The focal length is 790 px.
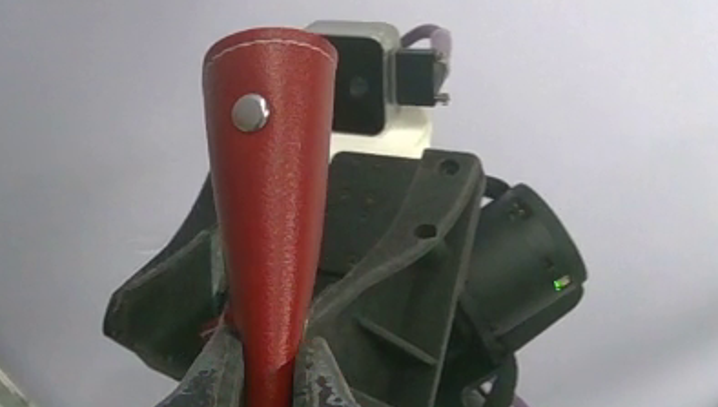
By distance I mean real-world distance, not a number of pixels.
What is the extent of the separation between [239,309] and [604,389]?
0.763 metres

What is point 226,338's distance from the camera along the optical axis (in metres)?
0.130

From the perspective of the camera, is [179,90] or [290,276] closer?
[290,276]

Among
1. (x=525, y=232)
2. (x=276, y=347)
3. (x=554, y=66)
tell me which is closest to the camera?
(x=276, y=347)

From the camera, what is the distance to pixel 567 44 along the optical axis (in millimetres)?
784

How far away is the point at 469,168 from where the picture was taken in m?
0.283

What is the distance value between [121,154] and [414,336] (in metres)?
0.620

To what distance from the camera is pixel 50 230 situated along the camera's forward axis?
0.830 metres

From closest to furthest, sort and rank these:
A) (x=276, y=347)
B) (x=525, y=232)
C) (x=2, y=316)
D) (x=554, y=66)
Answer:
(x=276, y=347) → (x=525, y=232) → (x=554, y=66) → (x=2, y=316)

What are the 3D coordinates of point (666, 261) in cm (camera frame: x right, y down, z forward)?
(30.7, 6.0, 80.5)

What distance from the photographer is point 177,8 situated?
0.800 metres

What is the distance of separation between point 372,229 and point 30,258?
0.662 meters

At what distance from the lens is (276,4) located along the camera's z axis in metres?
0.792

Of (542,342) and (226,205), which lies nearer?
(226,205)

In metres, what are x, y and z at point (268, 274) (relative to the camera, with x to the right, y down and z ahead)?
(-0.015, 0.012, 0.127)

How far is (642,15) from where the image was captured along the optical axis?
2.559 feet

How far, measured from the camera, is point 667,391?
81.9 cm

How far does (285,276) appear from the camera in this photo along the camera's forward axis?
0.419 ft

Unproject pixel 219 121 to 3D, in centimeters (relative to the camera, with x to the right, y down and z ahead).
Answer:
(-2.4, -1.4, 13.6)

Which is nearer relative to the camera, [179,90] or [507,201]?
[507,201]

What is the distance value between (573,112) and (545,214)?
456mm

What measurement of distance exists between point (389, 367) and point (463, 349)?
0.421 feet

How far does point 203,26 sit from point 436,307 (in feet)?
1.971
